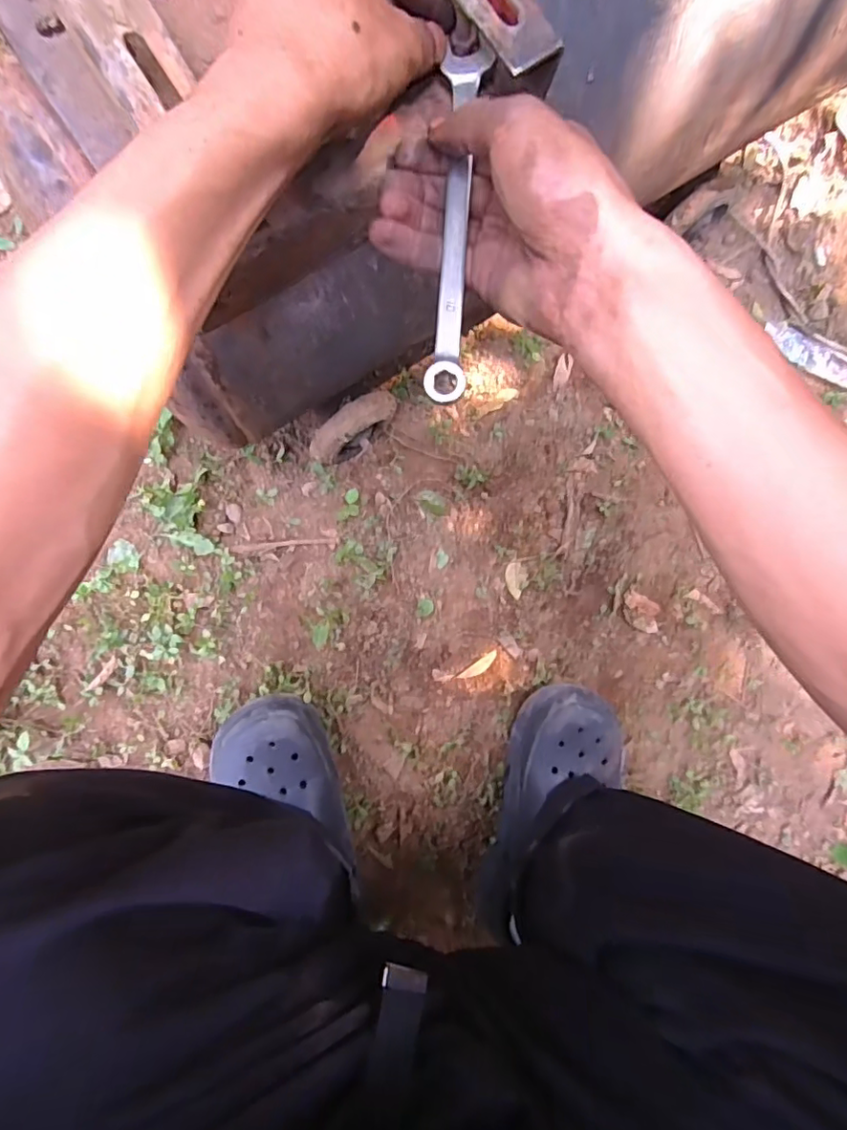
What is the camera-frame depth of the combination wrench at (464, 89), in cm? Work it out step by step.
Opposite edges: (469, 52), (437, 404)
True size across the view: about 17.2 cm
Size in pixels = sqrt((469 - 437)^2 + (404 - 52)^2) = 353 px
Focal length: about 550 px
Distance from the camera = focal length * true size / size in pixels = 550 * 17.2 / 353 = 26.8 cm
